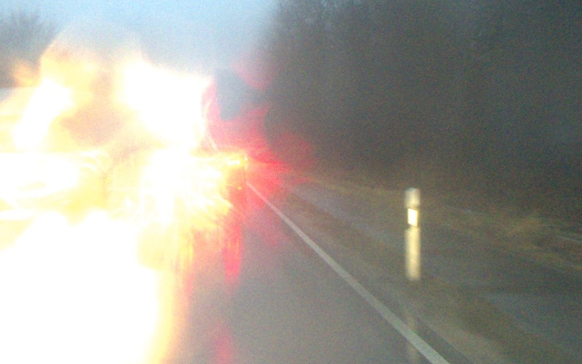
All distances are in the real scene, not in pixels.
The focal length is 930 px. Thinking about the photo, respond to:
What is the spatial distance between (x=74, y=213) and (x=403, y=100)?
35315 millimetres

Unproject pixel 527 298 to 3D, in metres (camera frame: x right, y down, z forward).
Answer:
(2.68, 1.25, 10.84)

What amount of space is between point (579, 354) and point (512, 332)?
2.13ft

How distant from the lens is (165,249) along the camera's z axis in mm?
21064

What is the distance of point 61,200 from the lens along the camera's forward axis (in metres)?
16.7

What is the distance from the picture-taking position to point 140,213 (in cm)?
2102

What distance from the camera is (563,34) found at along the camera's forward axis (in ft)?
84.9

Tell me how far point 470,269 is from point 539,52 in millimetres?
19082

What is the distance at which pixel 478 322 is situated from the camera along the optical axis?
8.65 m

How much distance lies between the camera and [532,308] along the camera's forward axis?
32.3 ft

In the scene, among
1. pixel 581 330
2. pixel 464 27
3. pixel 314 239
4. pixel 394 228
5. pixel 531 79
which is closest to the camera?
pixel 581 330

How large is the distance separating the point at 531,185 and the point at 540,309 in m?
20.6

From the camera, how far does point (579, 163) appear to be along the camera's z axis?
2827 centimetres

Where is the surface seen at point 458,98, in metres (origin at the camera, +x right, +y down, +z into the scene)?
(7.01, -3.33, 39.38)

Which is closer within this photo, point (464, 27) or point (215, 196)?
point (215, 196)

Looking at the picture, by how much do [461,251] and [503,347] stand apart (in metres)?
3.53

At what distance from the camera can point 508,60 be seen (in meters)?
40.7

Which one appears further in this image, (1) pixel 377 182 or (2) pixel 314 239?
(2) pixel 314 239

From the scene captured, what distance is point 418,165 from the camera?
1138cm

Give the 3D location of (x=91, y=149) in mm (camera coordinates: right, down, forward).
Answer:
(-3769, -580, 17331)

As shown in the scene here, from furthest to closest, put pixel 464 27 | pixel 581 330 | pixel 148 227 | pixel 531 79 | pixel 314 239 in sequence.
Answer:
pixel 464 27 → pixel 531 79 → pixel 148 227 → pixel 314 239 → pixel 581 330

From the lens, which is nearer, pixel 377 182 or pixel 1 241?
pixel 377 182

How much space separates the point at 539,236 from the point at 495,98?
22454 millimetres
